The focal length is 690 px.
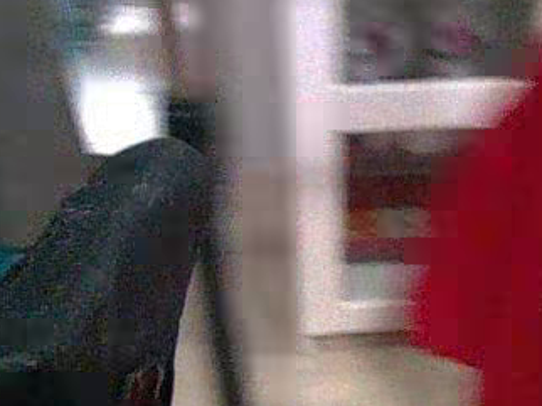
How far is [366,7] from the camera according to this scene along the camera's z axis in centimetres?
79.4

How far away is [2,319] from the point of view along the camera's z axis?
6.7cm

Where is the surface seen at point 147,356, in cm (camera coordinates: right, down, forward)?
(-1.3, 1.7, 7.9)

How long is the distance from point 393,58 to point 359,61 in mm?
44

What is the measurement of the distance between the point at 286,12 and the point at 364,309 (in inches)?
18.13

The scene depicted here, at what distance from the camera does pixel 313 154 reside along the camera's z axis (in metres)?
0.844

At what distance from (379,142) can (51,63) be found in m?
0.486

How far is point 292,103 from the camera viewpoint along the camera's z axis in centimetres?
80.4

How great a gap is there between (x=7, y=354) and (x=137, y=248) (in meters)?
0.017

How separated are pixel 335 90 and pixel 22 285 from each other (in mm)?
746

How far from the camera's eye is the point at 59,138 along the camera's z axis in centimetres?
108.3

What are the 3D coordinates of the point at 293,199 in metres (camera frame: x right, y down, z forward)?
(0.031, -0.004, 0.885)

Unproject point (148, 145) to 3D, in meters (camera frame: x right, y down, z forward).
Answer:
(-0.016, -0.008, 0.095)

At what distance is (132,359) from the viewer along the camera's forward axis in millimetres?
76

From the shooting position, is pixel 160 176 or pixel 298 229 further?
pixel 298 229

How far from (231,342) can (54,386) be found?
373mm

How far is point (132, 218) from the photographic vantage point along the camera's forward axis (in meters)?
0.077

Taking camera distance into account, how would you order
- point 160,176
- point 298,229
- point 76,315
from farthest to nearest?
point 298,229, point 160,176, point 76,315

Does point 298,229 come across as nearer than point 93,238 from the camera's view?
No

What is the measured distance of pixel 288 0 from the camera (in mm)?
732

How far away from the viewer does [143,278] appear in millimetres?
78

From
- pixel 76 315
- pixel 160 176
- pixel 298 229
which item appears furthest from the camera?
pixel 298 229
